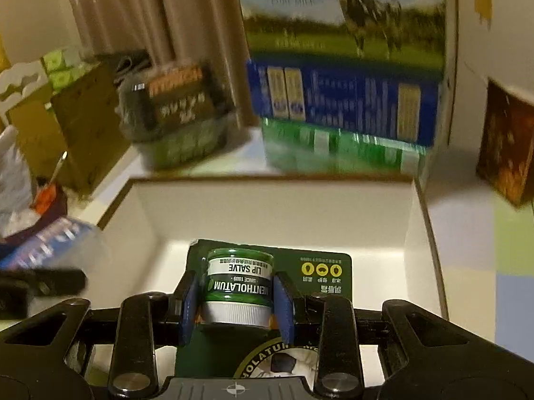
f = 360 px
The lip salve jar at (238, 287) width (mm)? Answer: 24
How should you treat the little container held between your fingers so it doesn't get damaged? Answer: Keep a gentle but steady grip on its sides, without squeezing hard, and set it down softly.
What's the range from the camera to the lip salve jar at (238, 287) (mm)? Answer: 121
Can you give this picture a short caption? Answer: Gripper at work over a white tray
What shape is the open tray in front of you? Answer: Rectangular, with raised sides
